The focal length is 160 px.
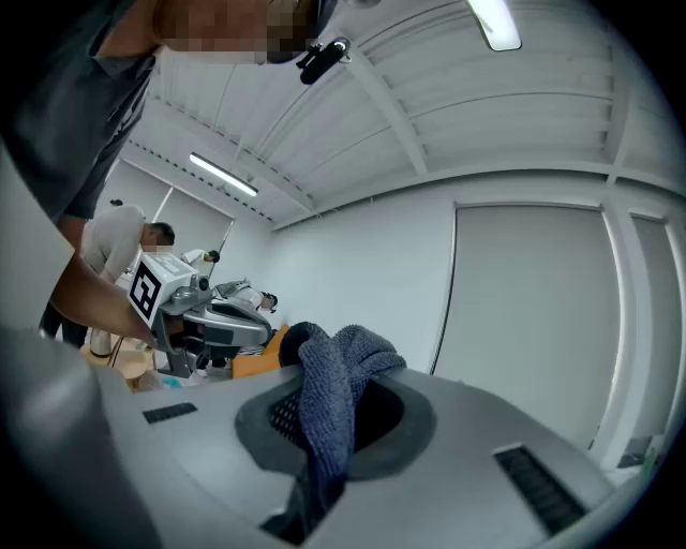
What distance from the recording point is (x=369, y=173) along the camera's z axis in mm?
1774

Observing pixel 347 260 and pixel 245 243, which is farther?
pixel 245 243

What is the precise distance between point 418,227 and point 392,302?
77.4 centimetres

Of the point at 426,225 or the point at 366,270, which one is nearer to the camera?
the point at 426,225

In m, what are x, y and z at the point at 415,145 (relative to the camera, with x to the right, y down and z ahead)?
(0.619, -1.132, 1.110)

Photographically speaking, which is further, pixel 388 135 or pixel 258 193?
pixel 258 193

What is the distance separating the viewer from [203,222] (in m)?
2.848

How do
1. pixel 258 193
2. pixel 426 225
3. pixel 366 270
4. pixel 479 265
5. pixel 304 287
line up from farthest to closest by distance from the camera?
1. pixel 258 193
2. pixel 304 287
3. pixel 366 270
4. pixel 426 225
5. pixel 479 265

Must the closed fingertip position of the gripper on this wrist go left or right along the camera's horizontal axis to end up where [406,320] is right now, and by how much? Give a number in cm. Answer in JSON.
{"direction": "right", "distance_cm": 52.3}

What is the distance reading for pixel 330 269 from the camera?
2.084m

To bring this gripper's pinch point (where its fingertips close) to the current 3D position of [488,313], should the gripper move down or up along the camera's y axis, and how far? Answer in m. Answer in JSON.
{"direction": "down", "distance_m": 0.234}

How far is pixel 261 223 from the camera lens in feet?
12.157

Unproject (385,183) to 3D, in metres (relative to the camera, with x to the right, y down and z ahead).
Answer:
(0.474, -1.053, 1.678)

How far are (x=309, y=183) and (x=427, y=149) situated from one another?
1691 mm

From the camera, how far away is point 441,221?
4.358ft

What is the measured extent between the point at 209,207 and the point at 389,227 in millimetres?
3884

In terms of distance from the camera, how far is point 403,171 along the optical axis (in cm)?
157.0

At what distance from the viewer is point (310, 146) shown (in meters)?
1.582

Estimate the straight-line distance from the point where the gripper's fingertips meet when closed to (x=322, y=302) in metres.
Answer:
1.912

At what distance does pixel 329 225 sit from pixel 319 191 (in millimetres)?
575

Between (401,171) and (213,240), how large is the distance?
3912 millimetres

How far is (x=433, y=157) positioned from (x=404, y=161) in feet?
1.007

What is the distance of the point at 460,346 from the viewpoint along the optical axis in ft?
3.353

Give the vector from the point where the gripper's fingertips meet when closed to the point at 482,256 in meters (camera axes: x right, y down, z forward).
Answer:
(1.178, -0.213, 1.006)

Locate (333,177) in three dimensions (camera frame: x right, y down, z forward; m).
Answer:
(-0.137, -1.341, 2.004)

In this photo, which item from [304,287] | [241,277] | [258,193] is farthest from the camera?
[241,277]

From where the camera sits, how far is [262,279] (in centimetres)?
356.8
